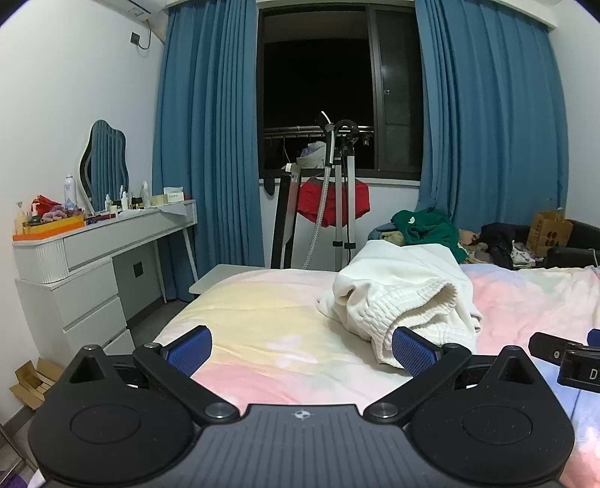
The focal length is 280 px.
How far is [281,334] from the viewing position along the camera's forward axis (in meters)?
0.460

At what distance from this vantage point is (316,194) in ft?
4.873

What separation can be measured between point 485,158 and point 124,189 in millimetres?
2518

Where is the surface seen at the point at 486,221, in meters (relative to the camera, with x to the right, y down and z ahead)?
(1.311, -0.284, 1.726)

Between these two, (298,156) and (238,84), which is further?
(298,156)

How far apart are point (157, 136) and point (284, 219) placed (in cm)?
158.3

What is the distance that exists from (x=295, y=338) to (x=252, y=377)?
0.368 ft

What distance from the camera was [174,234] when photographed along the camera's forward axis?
6.624 feet

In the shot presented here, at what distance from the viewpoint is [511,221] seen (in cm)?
168.5

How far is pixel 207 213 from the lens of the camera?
1969 mm

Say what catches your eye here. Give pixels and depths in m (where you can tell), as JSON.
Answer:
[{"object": "garment steamer stand", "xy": [341, 195]}, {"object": "white dresser", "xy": [93, 262], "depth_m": 0.940}, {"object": "pastel bed cover", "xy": [262, 322], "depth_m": 0.492}, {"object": "crumpled white garment", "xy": [405, 296], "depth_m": 0.371}]

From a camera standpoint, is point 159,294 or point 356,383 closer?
point 356,383

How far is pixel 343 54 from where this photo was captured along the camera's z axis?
1825 millimetres

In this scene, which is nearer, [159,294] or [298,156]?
[159,294]

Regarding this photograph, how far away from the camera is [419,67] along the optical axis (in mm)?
1648

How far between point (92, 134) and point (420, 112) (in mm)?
2257

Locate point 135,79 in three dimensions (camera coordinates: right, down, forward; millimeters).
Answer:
(-1302, -1390, 1523)

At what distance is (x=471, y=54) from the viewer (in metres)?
1.351
